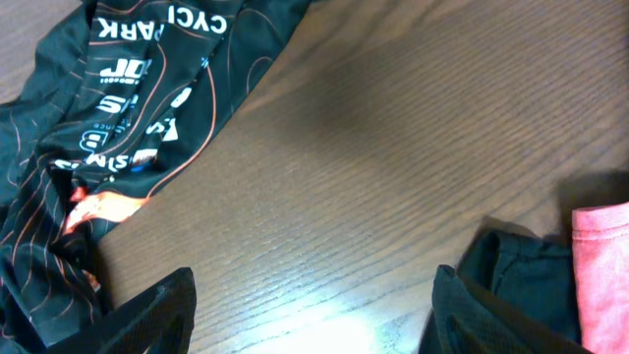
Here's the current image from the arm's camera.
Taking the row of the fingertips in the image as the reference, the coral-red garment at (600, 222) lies above it.
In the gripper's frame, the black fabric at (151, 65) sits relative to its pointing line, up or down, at 48 millimetres up.
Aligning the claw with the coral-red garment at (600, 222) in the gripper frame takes 169 millimetres right and 31 millimetres down.
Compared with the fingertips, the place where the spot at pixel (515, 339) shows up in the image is lower.
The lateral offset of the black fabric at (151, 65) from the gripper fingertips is 122 millimetres left.
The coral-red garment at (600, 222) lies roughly 192 millimetres from the fingertips.
